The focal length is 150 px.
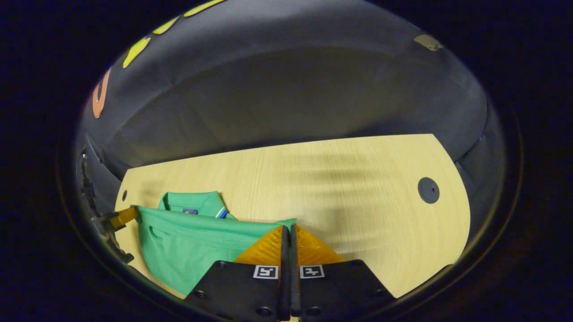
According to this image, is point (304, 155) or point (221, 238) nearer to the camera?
point (221, 238)

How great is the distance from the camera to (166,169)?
0.951ft

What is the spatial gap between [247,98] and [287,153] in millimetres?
133

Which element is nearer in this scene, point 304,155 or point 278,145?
point 304,155

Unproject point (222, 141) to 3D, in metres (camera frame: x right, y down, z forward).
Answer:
(-0.133, -0.056, 0.270)

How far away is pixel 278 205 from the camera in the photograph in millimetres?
201

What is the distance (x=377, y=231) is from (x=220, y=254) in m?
0.22

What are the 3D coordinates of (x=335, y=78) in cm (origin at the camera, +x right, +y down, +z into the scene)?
(6.8, -14.1, 16.4)

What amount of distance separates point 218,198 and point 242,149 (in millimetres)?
134

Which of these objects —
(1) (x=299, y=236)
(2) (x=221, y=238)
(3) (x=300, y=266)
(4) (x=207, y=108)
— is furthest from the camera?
(4) (x=207, y=108)

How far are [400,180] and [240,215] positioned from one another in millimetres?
269

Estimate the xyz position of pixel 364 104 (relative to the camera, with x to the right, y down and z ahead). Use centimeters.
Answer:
(13.2, -11.8, 20.1)

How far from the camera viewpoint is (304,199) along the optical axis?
7.93 inches

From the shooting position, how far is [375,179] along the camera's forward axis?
0.20 m

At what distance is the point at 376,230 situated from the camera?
5.86 inches

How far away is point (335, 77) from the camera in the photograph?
161 mm

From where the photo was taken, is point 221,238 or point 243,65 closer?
point 243,65

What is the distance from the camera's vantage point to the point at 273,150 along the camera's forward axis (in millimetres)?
276

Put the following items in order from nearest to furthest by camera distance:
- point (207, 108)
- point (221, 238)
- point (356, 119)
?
point (221, 238)
point (207, 108)
point (356, 119)

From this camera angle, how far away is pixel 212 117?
217mm

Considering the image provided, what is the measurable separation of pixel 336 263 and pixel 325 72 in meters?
0.23

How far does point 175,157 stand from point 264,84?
318mm

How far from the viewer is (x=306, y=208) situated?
0.19 meters
